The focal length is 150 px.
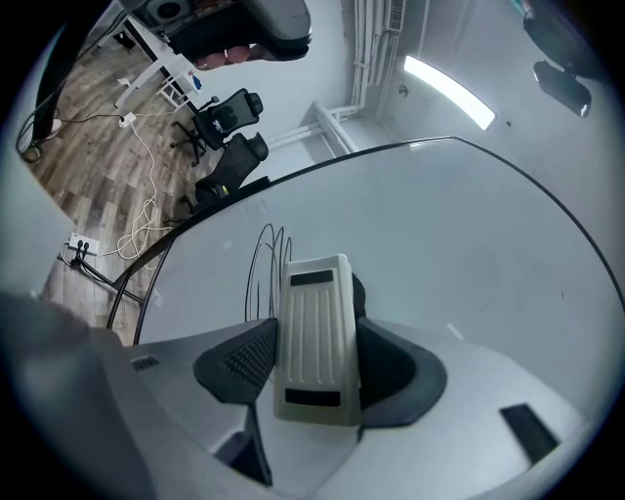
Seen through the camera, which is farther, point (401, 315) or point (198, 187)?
point (198, 187)

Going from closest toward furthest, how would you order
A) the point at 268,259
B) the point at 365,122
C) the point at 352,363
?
1. the point at 352,363
2. the point at 268,259
3. the point at 365,122

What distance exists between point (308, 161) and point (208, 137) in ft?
4.984

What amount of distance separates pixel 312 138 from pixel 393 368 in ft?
9.971

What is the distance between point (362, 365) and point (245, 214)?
0.281 metres

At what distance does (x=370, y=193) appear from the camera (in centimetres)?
19.8

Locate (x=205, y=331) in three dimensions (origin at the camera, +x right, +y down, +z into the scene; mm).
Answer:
(-127, 93, 133)

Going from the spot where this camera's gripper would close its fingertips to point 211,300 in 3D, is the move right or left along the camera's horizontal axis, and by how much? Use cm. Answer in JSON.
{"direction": "left", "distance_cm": 12.5}

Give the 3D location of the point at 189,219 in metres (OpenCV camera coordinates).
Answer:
(-0.339, -0.082, 0.321)

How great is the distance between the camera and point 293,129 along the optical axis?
7.404 ft

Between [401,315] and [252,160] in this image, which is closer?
[401,315]

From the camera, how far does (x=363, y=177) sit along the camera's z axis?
0.755ft

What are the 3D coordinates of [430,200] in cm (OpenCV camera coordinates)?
(14.9, -6.4, 16.1)

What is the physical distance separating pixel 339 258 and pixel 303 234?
0.087 m

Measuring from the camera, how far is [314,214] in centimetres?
20.1

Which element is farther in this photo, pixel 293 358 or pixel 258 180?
pixel 258 180

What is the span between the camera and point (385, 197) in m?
0.185

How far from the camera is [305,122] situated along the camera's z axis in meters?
2.198

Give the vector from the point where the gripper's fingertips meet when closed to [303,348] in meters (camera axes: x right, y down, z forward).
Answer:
(-0.001, 0.006, -0.028)

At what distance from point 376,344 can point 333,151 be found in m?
2.695

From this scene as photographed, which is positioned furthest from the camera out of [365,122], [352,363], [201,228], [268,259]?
[365,122]

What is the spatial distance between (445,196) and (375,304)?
0.588 feet

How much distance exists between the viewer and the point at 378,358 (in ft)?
0.202

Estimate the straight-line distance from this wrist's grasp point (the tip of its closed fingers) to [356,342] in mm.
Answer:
42

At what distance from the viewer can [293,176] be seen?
0.300 metres

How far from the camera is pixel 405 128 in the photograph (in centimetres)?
176.0

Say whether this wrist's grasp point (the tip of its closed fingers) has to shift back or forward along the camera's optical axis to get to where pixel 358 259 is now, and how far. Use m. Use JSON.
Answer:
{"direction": "forward", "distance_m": 0.034}
